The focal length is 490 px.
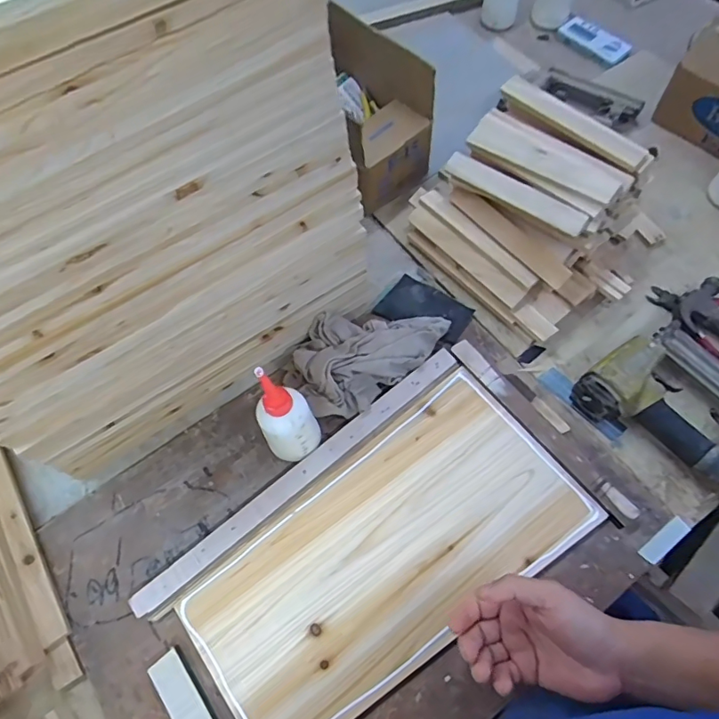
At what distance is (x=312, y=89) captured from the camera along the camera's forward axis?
44.9 centimetres

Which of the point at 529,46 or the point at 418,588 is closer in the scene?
the point at 418,588

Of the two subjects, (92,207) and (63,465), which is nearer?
(92,207)

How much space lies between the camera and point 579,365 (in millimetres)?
632

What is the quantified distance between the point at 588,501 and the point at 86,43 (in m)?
0.58

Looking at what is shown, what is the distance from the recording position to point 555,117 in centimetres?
63.1

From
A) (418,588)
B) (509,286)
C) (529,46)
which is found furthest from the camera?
(529,46)

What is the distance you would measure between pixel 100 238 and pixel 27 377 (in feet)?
0.50

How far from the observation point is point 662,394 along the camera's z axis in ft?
1.86

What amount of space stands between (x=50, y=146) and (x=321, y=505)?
1.314 ft

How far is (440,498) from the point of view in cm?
54.4

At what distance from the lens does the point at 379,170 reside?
0.71 meters

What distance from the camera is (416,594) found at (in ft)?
1.63

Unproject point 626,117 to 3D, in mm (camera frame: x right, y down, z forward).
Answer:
(424, -377, 809)

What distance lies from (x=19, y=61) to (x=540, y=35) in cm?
92.6

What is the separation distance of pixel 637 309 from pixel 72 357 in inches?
26.41

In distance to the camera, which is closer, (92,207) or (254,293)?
(92,207)

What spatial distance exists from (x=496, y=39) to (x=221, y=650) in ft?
3.41

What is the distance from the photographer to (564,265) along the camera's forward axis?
0.61m

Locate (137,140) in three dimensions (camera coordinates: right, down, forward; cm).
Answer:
(-15.9, -15.6, 37.9)

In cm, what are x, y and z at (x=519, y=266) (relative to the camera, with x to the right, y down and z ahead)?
(20.5, -11.6, 64.2)

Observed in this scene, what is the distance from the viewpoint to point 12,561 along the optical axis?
53.3cm

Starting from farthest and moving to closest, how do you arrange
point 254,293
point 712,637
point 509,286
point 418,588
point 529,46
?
point 529,46
point 509,286
point 254,293
point 418,588
point 712,637
